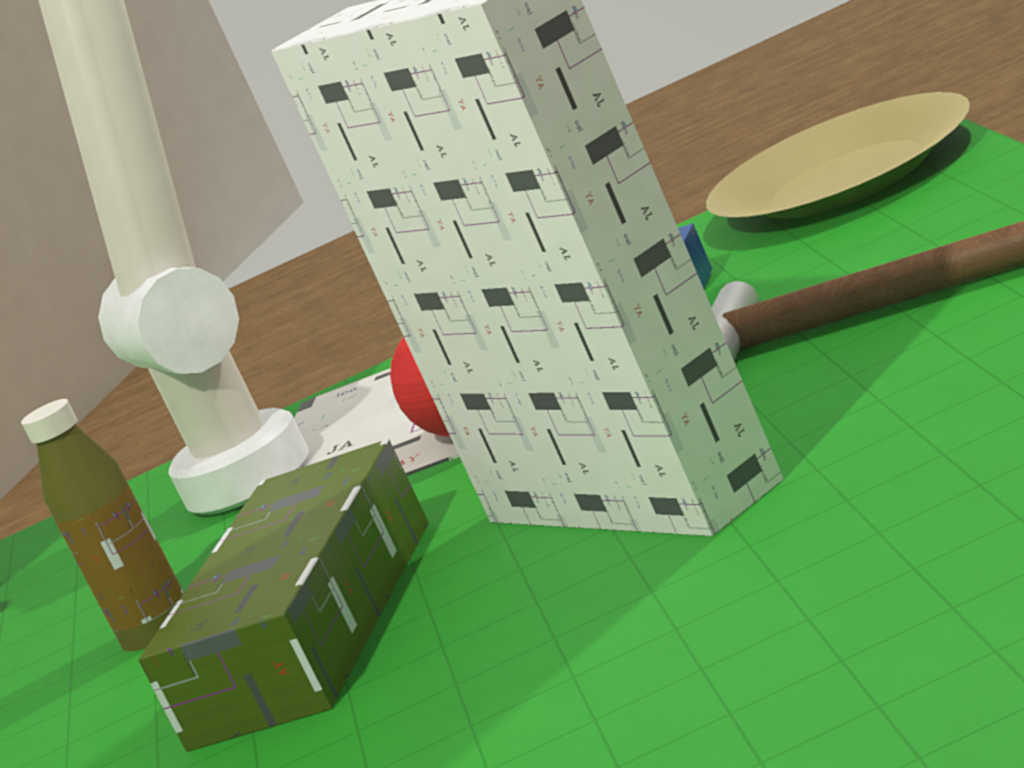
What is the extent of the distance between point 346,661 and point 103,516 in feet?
0.729

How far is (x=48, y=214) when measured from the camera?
5638mm

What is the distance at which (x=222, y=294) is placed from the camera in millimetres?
1607

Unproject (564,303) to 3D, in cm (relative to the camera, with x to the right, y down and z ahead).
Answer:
(2.7, -4.1, 124.0)

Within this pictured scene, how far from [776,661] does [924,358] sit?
322 mm

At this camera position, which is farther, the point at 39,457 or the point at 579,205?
the point at 39,457

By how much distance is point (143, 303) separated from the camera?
5.185 ft

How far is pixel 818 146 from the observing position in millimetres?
1814

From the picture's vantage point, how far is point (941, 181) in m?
1.648

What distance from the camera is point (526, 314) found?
1.270 metres

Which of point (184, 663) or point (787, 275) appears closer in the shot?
point (184, 663)

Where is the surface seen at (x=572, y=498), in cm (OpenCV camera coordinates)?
(3.3, 6.3, 132.8)

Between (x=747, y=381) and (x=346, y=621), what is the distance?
0.984ft

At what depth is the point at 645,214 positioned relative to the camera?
122.5cm

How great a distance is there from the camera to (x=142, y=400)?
17.941 feet

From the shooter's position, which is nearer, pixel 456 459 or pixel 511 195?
pixel 511 195

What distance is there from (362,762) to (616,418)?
225 mm
